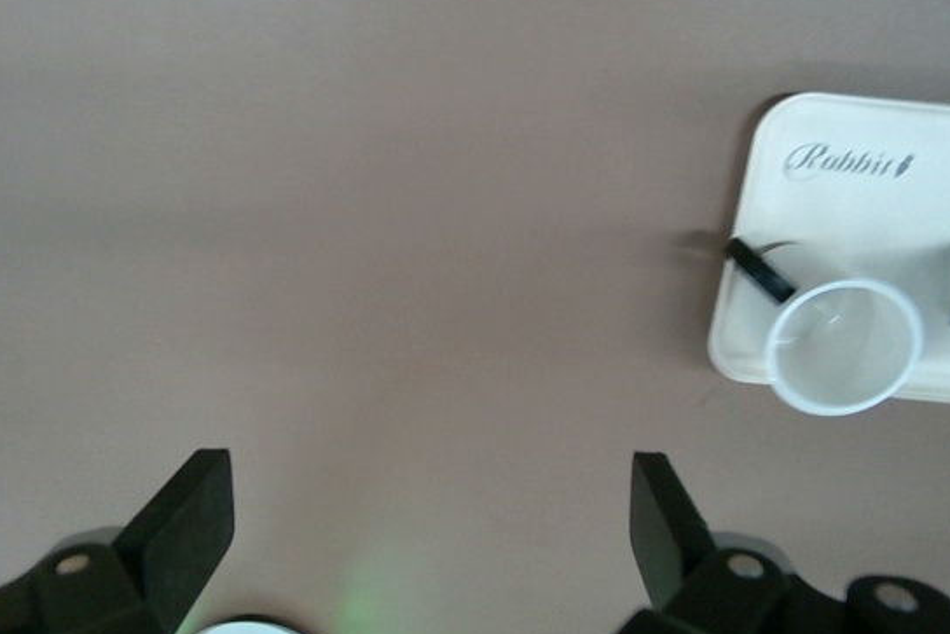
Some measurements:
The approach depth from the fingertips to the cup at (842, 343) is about thirty-three centimetres.
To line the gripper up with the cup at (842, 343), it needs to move twenty-eight centimetres to the right.
